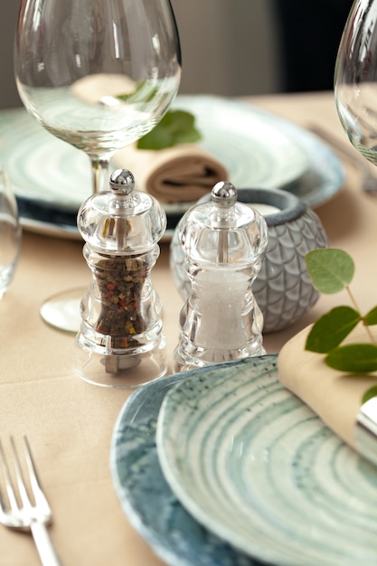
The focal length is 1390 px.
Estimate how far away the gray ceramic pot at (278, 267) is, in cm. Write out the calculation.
Endpoints: (170, 244), (327, 244)
Physical span ≈ 9.9 cm
Span in pixels = 327 - 170 = 157 px
Distance = focal length · physical span / span in pixels = 1390 · 9.9 / 157 = 87.6 cm
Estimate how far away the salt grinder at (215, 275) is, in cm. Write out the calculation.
Endpoints: (222, 181), (219, 363)
Physical span ≈ 10.7 cm
Span in pixels = √((222 - 219)² + (363 - 181)²) = 182 px
Distance = focal length · physical span / span in pixels = 1390 · 10.7 / 182 = 81.7 cm
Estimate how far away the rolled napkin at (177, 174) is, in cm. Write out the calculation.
Endpoints: (117, 167), (224, 167)
Physical span ≈ 8.2 cm
Span in pixels = 224 - 117 = 107 px
Distance = focal length · physical span / span in pixels = 1390 · 8.2 / 107 = 106.5 cm
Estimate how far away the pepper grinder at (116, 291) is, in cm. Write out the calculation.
Endpoints: (121, 168), (120, 387)
Physical span ≈ 13.1 cm
Span in pixels = √((121 - 120)² + (387 - 168)²) = 219 px
Distance = focal length · physical span / span in pixels = 1390 · 13.1 / 219 = 83.1 cm
